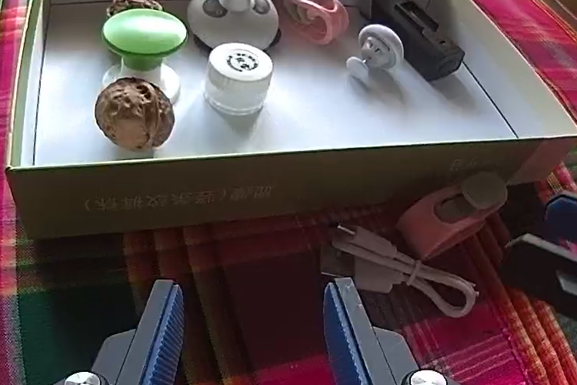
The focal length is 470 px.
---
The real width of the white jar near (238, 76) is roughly 2.6 centimetres.
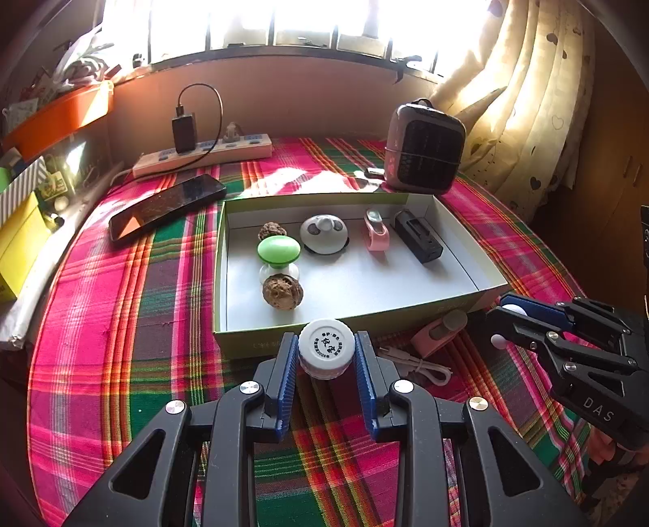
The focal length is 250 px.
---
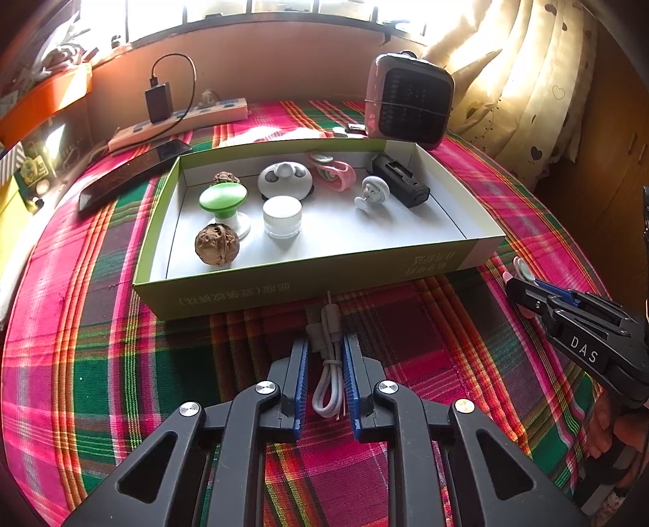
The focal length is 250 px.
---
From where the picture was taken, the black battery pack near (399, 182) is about 20.4 centimetres away.
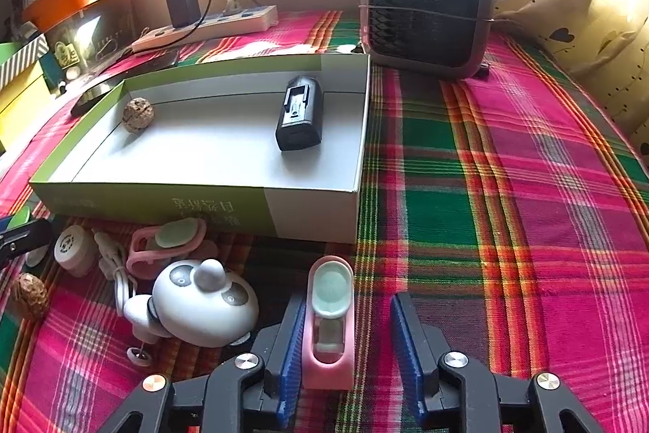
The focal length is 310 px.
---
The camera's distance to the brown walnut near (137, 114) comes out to 20.2 centimetres.
